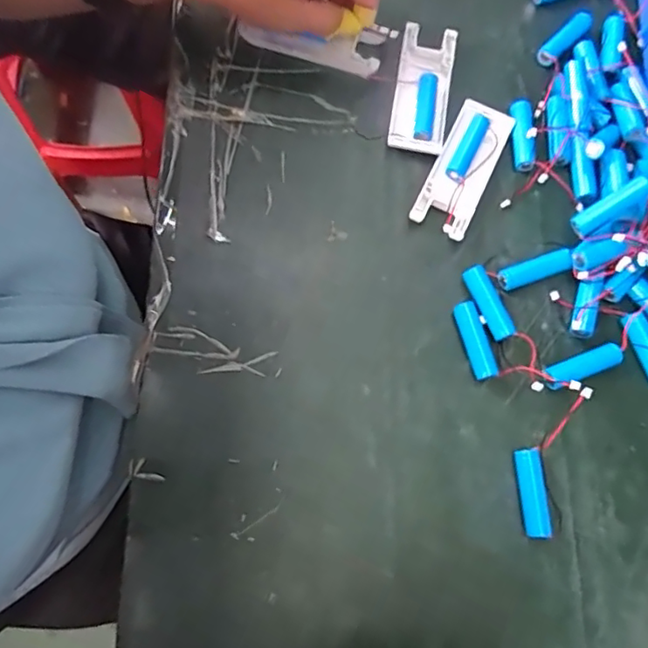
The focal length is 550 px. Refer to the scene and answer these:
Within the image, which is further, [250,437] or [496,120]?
[496,120]

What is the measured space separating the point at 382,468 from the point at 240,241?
0.576 feet

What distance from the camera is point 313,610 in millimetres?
318

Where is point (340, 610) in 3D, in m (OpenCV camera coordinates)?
(0.009, 0.166, 0.319)

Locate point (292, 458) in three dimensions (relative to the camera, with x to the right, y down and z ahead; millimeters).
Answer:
(-19, 83, 337)

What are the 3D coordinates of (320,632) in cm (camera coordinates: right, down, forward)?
(-0.2, 17.7, 31.5)

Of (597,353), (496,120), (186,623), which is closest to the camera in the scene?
(186,623)

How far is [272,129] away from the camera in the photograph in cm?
39.7

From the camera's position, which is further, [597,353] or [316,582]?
[597,353]

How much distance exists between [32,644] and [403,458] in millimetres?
932

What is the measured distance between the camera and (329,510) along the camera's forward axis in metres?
0.330

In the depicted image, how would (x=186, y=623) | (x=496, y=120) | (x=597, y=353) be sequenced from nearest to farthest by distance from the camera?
(x=186, y=623)
(x=597, y=353)
(x=496, y=120)

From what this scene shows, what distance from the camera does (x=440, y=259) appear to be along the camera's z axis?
1.248 ft

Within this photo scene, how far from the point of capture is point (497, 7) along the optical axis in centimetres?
43.7

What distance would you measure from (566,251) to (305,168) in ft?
0.616

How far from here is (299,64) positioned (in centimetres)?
41.2

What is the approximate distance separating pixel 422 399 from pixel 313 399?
0.069 m

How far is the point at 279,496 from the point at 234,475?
0.030m

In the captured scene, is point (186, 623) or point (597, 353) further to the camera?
point (597, 353)

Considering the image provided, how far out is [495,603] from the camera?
32.4cm

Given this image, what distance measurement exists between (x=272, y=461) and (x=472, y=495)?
0.124 metres

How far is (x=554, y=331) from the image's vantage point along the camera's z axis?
370 millimetres

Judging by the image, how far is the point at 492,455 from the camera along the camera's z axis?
0.345 metres
